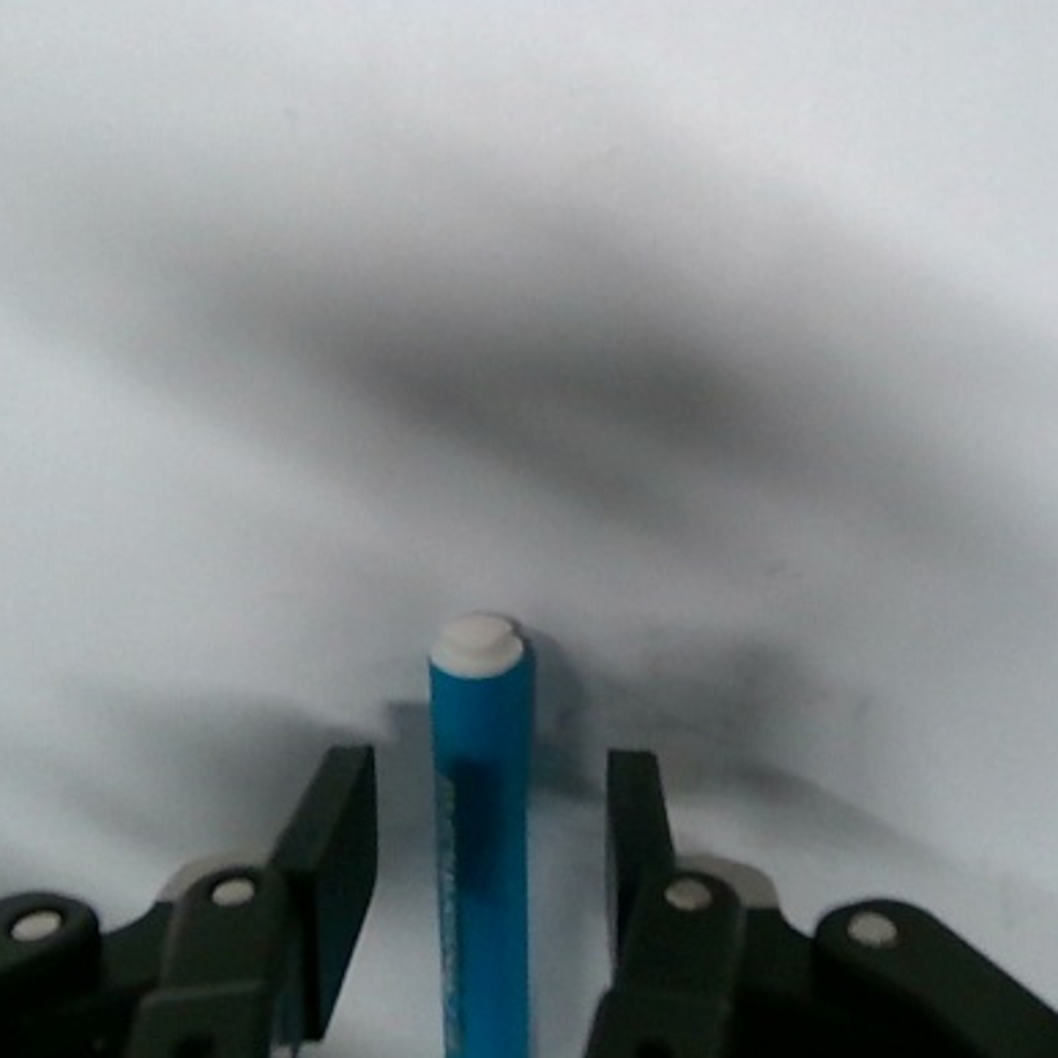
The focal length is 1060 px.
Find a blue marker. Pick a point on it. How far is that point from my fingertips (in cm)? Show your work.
Where the fingertips would meet: at (497, 816), depth: about 16.4 cm
Blue marker: at (479, 665), depth: about 16.8 cm
Ahead = object depth - fingertip depth = 16.8 - 16.4 = 0.4 cm
Right of the fingertips: about -0.3 cm
Down from the fingertips: about -2.3 cm
Straight-line distance = sqrt(ahead^2 + right^2 + down^2) = sqrt(0.4^2 + (-0.3)^2 + (-2.3)^2) = 2.4 cm
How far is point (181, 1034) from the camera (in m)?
0.089
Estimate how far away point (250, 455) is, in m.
0.175
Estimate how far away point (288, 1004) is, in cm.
10.6
